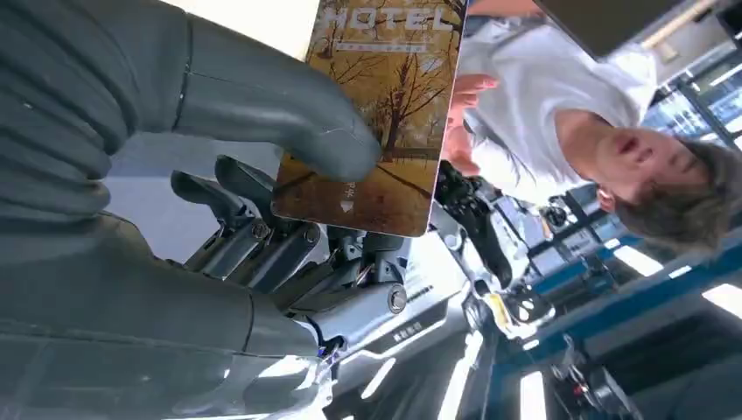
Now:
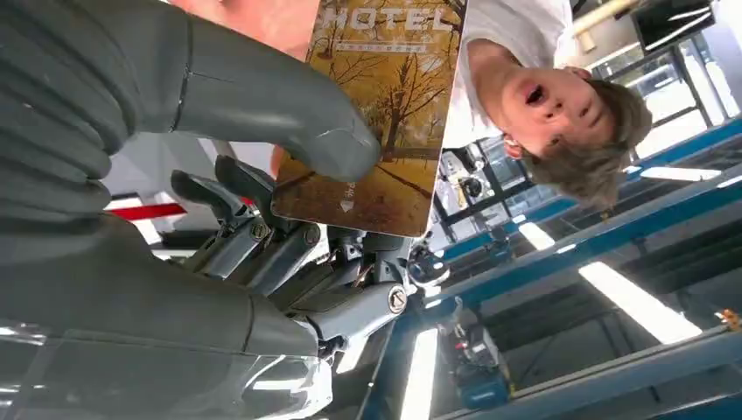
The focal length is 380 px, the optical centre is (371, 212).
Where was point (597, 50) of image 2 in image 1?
[679, 58]
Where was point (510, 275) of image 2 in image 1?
[617, 306]
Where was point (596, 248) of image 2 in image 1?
[718, 269]
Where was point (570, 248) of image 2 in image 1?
[684, 272]
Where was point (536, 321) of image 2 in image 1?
[660, 358]
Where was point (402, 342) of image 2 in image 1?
[504, 389]
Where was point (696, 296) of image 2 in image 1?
out of view
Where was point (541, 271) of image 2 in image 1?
[653, 300]
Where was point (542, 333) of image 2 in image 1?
[672, 372]
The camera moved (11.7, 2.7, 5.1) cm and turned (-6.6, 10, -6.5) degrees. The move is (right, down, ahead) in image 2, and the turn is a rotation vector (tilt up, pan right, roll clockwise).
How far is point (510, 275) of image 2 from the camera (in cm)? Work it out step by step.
Match in image 1: (617, 306)
Lens distortion: small
Corrected for the turn = (617, 306) rotated by (6.6, -10, 6.5) degrees = (519, 275)
Parallax in x = 519 - 510 = 9 px, too small to triangulate
Depth by eye ~ 345.4 cm
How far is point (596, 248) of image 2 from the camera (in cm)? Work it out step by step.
Match in image 1: (718, 269)
Lens distortion: small
Corrected for the turn = (718, 269) rotated by (6.6, -10, 6.5) degrees = (604, 251)
Parallax in x = 604 - 596 = 8 px, too small to triangulate
Depth by eye ~ 333.8 cm
